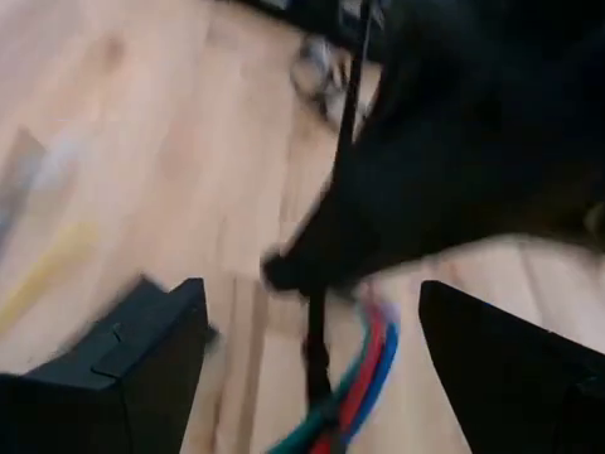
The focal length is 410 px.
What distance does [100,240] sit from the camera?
0.691ft

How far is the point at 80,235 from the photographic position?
0.681 feet

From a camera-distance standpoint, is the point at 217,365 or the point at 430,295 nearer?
the point at 430,295

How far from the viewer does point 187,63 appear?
33.1 centimetres

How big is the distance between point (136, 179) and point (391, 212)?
19.4 cm

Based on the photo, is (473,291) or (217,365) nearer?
(217,365)

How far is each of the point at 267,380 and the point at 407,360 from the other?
92 mm

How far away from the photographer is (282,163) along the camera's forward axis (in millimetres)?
308

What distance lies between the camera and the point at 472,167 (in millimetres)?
80

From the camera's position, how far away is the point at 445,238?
0.092m

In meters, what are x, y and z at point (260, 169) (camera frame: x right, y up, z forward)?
(-0.031, 0.041, 0.293)

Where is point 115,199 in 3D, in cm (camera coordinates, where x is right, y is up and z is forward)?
(-10.7, 1.6, 22.9)

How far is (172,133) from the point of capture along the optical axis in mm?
278

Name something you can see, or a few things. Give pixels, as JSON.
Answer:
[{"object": "cables", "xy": [367, 366]}, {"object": "thin black zip tie", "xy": [315, 347]}]

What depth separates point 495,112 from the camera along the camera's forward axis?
7.5cm

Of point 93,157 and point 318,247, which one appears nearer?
point 318,247

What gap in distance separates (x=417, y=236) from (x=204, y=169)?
20.4 centimetres

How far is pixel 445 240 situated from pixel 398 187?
0.016 metres
